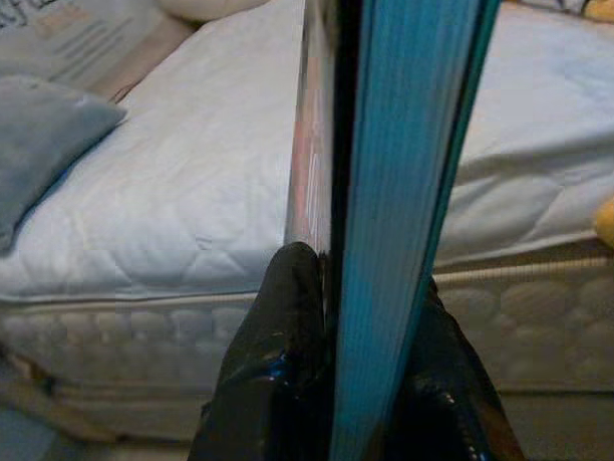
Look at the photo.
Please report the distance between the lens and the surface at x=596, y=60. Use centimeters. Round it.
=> about 39cm
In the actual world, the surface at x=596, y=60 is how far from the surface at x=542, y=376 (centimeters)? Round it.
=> about 33cm
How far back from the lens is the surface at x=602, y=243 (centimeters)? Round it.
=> about 33cm
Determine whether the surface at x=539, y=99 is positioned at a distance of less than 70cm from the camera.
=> yes
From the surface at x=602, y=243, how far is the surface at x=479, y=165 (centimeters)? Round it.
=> about 12cm
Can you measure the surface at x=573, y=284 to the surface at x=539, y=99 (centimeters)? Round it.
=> about 17cm
